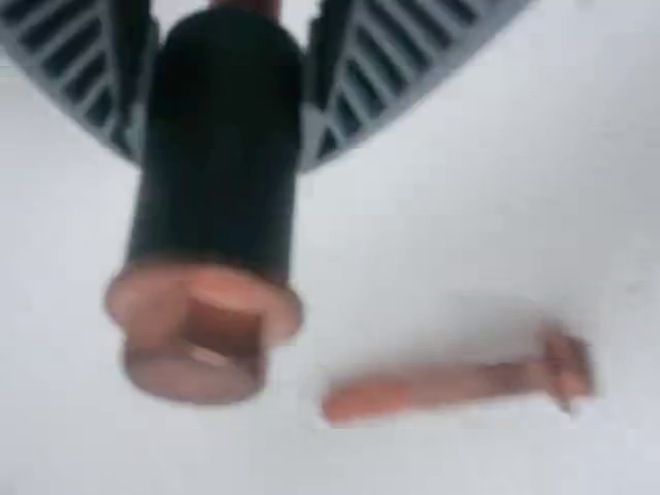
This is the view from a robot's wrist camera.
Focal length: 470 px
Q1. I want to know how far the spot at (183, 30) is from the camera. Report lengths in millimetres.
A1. 123

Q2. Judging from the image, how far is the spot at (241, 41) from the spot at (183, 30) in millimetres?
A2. 16

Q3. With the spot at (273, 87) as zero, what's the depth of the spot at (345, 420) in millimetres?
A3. 93

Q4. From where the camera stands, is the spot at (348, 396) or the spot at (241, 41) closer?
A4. spot at (241, 41)

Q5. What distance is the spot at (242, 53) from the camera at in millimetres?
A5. 119

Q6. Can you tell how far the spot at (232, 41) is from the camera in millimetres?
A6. 120

